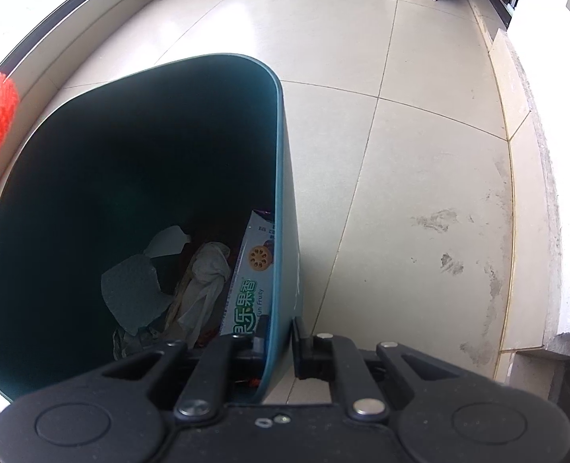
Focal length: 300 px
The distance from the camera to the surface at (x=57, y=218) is 8.6 inches.
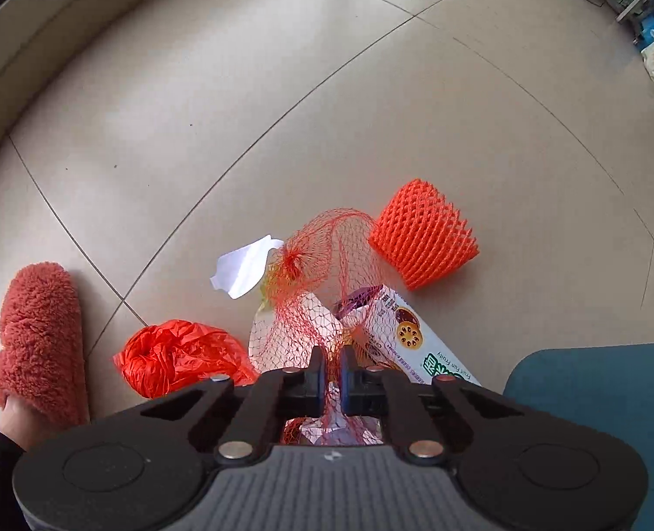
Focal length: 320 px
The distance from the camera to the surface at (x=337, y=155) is 14.6 inches.
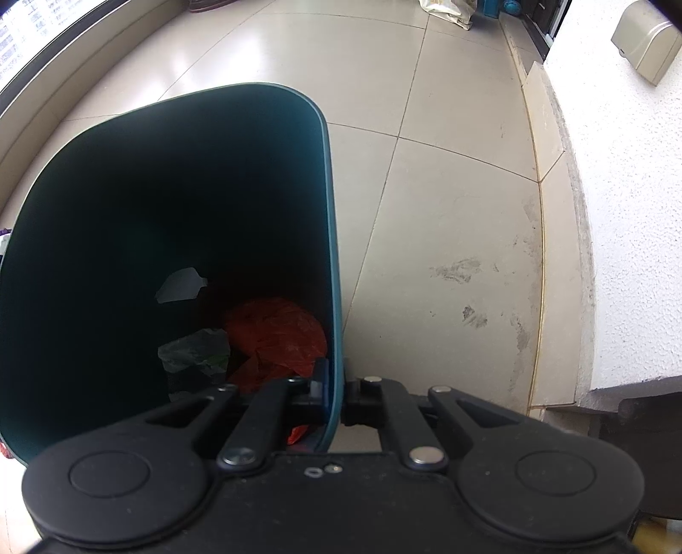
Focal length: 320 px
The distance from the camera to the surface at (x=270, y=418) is 2.9 inches.
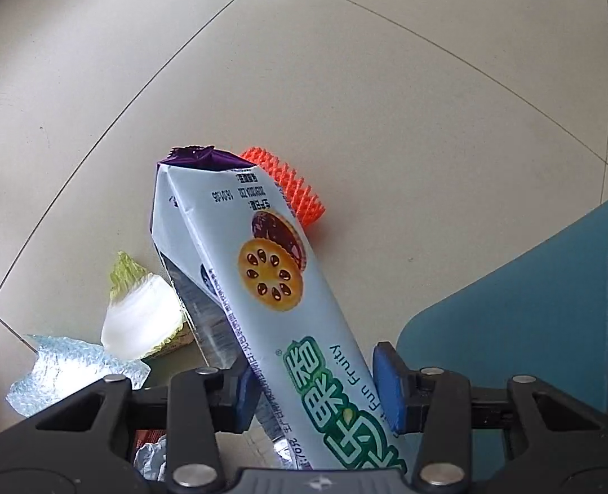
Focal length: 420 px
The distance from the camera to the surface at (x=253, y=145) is 18.3 inches.
